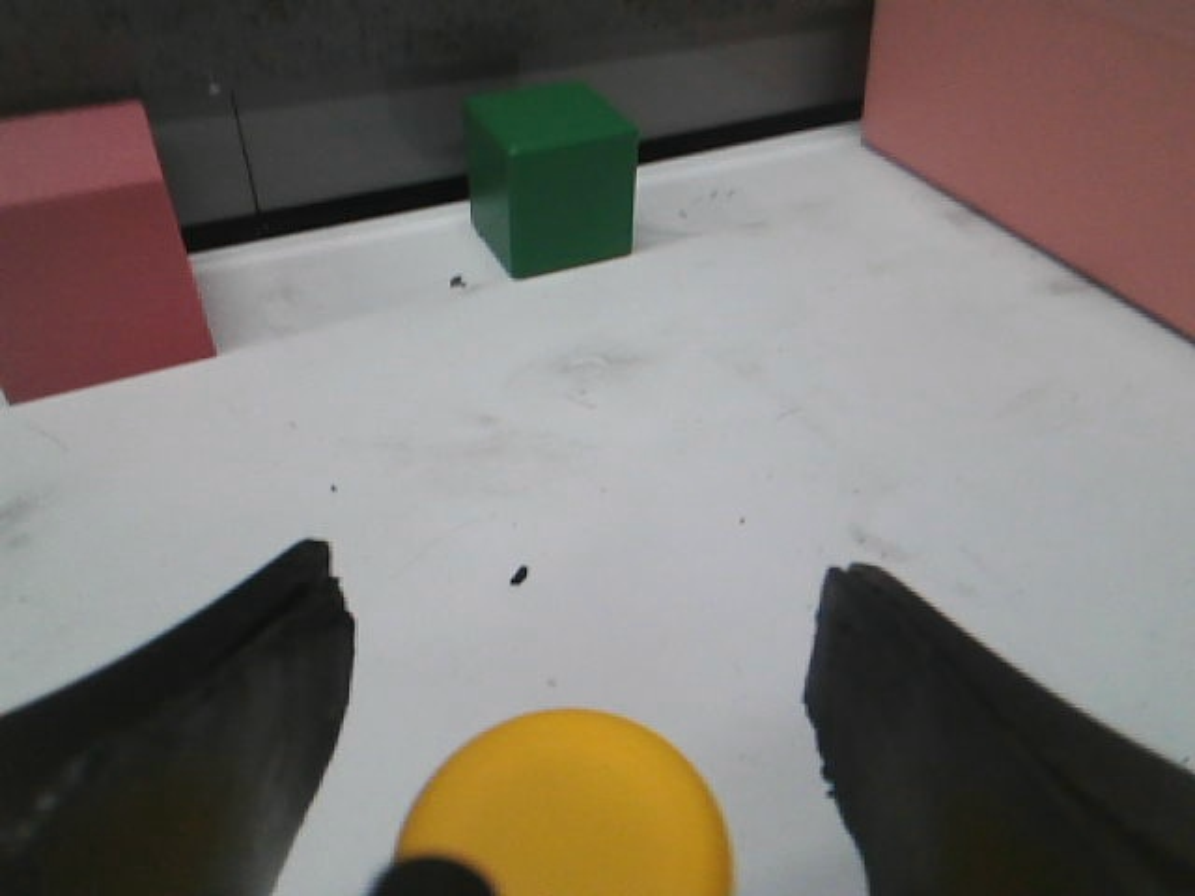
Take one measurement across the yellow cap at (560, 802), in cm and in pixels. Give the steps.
Physical size ~ 3.4 cm
Endpoints: (417, 802), (714, 802)
Size in pixels = 714 - 417 = 297 px
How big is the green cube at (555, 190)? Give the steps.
Physical size ~ 6.9 cm
Endpoints: (548, 84), (561, 268)
Size in pixels = sqrt((561 - 548)**2 + (268 - 84)**2) = 184 px
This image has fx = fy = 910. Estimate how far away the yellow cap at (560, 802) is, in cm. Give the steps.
Distance from the camera = focal length * physical size / size in pixels = 910 * 3.4 / 297 = 10.4 cm
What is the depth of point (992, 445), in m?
0.265
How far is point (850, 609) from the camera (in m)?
0.103
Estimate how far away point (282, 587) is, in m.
0.097
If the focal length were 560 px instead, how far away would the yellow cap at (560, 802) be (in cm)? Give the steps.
Distance from the camera = focal length * physical size / size in pixels = 560 * 3.4 / 297 = 6.4 cm
